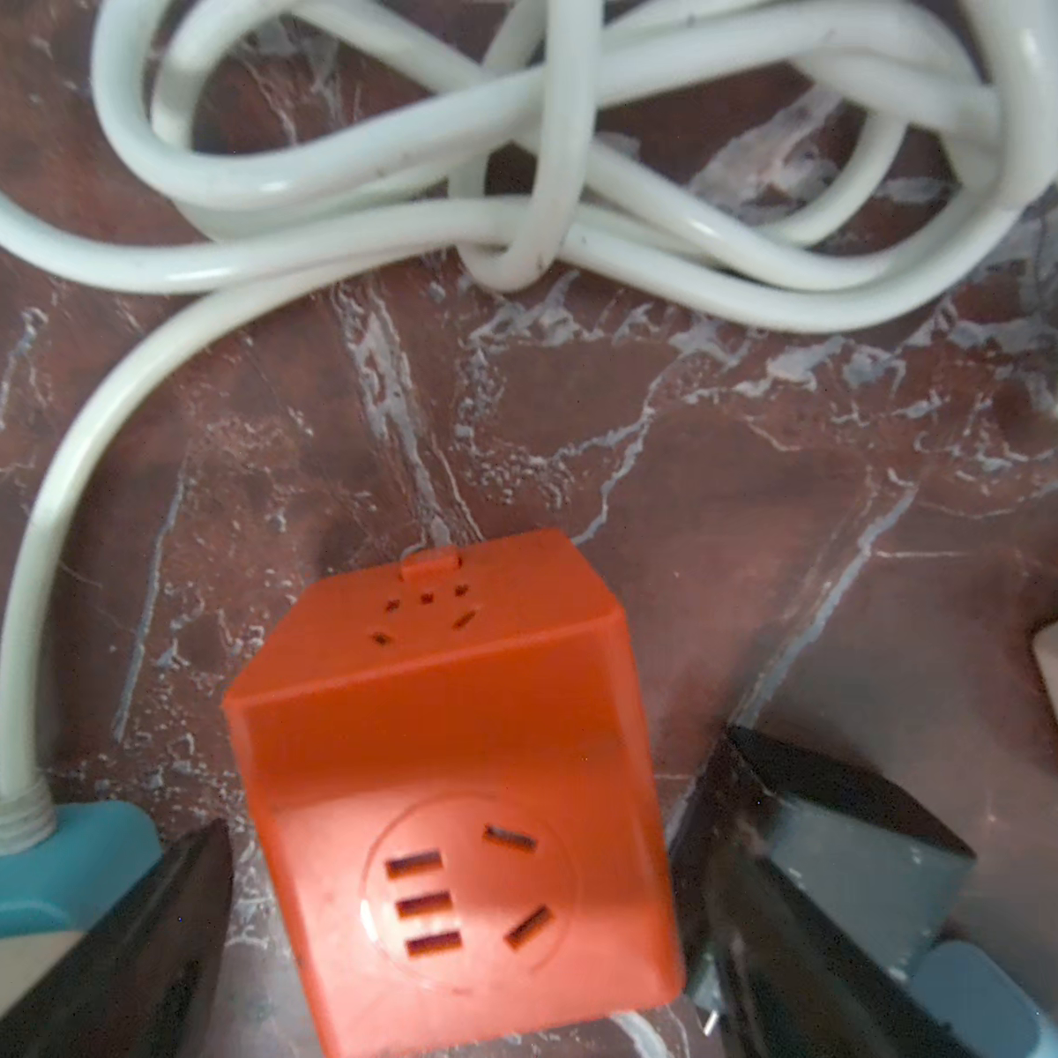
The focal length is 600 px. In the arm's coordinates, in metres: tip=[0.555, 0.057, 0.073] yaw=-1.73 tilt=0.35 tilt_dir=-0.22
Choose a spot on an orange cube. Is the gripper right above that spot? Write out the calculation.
Orange cube: pixel (450, 717)
Spot straight below the gripper: (463, 861)
Error right in the picture ≈ -0.002 m
Error up in the picture ≈ 0.027 m
Picture right, in the arm's axes = (cos(yaw), sin(yaw)) = (cos(-1.73), sin(-1.73)) = (-0.159, -0.987)
Picture up, in the arm's axes = (-sin(yaw), cos(yaw)) = (0.987, -0.159)
Move = error right × picture right + error up × picture up = -0.002 × (-0.159, -0.987) + 0.027 × (0.987, -0.159) = (0.027, -0.002) m
Goal = tip + move = (0.555, 0.057) + (0.027, -0.002) = (0.582, 0.055) m
Distance to move = √(0.027² + (-0.002)²) = 0.027 m
Lined up (within 0.02 m)? 0.027 ≥ 0.02, so no
